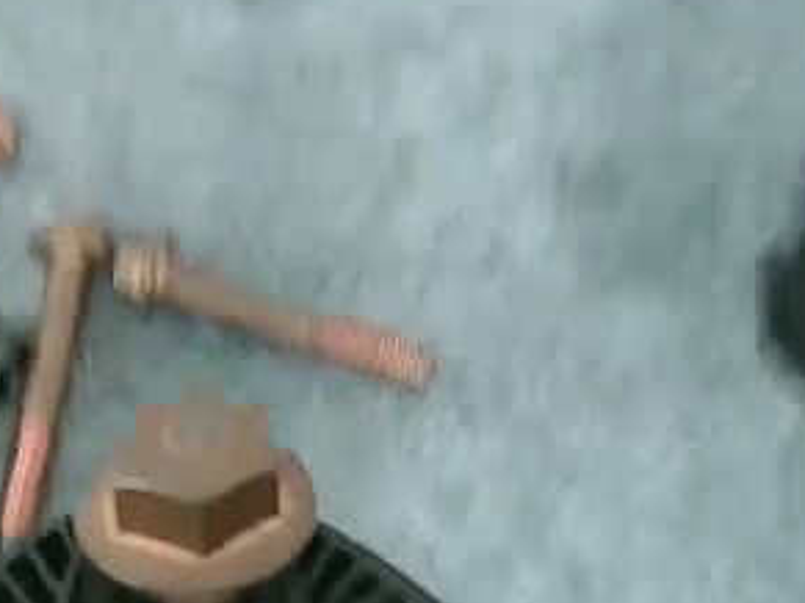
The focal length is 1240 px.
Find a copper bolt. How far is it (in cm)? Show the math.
Pixel: (147, 272)
Edges: (114, 258), (433, 358)
Apparent span = sqrt((433 - 114)**2 + (358 - 258)**2) = 334 px
Physical span ~ 7.5 cm
Distance from the camera = focal length * physical span / apparent span = 1240 * 7.5 / 334 = 27.8 cm
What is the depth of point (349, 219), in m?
0.302
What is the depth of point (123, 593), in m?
0.113
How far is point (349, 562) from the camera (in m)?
0.113
